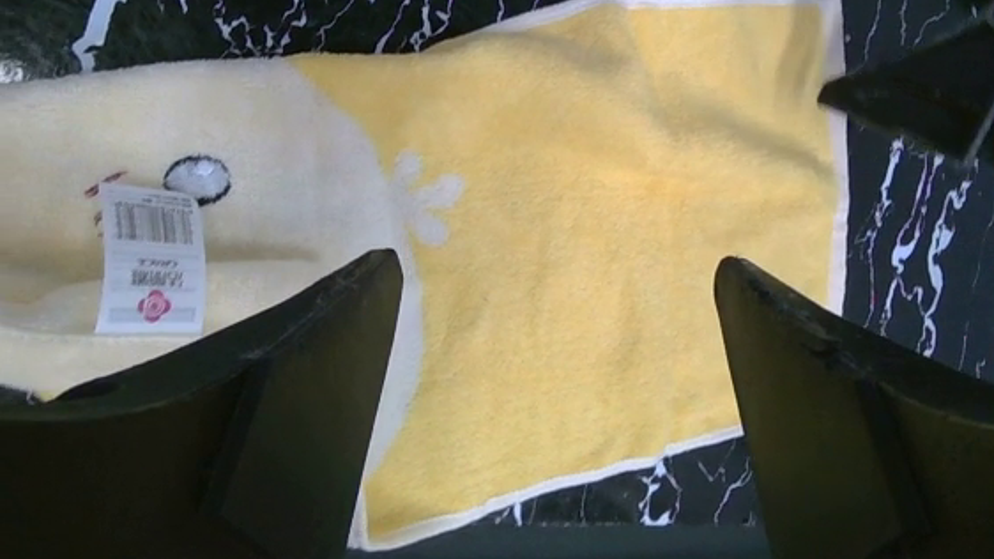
What is the fingertip distance to the white label located at (152, 296)?
a) 9.2 centimetres
b) 20.9 centimetres
c) 13.8 centimetres
d) 6.1 centimetres
c
How long is a straight line from the fingertips to the towel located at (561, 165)?
a) 7.7 centimetres
b) 3.7 centimetres
c) 16.3 centimetres
d) 1.8 centimetres
c
